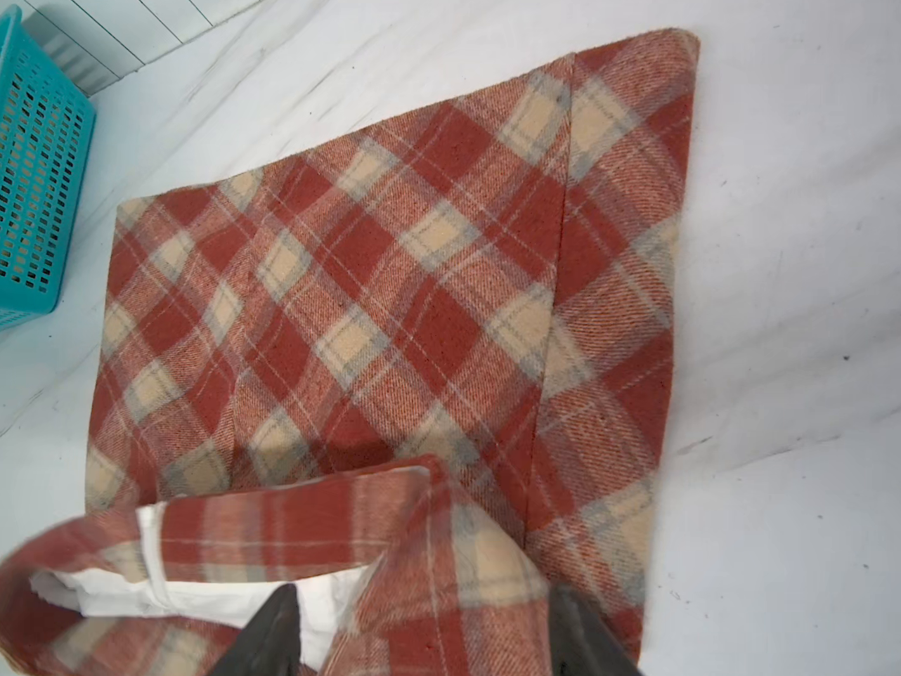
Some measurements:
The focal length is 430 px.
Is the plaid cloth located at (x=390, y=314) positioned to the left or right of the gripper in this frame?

left

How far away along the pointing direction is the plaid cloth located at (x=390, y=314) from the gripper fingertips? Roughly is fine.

roughly 203 millimeters

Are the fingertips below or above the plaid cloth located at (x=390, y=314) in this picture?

below

